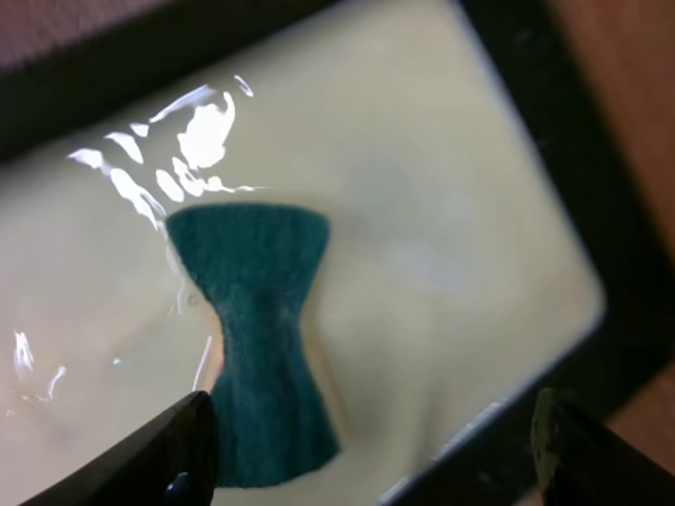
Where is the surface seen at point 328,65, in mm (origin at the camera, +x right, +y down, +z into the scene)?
(-3, -71, 174)

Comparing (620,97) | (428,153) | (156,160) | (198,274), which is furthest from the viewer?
(620,97)

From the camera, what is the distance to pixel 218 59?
0.164 m

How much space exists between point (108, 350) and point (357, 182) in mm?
104

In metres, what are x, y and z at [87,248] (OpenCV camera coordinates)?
(-0.082, -0.002, 0.157)

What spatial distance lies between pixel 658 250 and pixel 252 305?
0.494 ft

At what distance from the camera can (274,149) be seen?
0.170m

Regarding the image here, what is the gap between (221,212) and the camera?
5.39 inches

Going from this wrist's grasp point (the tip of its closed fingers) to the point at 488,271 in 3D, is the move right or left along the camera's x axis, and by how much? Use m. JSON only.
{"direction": "right", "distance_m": 0.056}

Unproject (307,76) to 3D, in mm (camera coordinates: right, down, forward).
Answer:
(-11, -66, 172)

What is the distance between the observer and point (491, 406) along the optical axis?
18.6 cm

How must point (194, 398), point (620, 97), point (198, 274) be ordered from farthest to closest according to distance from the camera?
point (620, 97), point (198, 274), point (194, 398)

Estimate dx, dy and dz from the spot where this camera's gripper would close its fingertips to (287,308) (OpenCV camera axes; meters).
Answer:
(-0.023, -0.017, 0.050)

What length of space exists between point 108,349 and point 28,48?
4.02 inches

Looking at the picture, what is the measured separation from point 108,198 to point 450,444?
0.515 feet

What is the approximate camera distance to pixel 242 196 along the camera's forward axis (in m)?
0.167

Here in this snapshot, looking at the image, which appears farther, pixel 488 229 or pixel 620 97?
pixel 620 97

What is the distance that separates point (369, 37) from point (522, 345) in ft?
0.463

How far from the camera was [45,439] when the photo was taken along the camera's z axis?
154 mm

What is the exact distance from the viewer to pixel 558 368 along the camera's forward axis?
190 millimetres

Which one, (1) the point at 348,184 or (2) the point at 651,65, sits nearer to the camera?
(1) the point at 348,184

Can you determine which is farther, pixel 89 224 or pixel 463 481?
pixel 463 481

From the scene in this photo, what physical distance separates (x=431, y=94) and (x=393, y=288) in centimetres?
8.0

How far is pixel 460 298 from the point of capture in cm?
18.4

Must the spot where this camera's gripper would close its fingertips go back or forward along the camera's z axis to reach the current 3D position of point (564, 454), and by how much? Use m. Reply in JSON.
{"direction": "back", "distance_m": 0.019}

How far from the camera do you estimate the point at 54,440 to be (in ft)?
0.507

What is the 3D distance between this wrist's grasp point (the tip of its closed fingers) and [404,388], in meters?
0.088
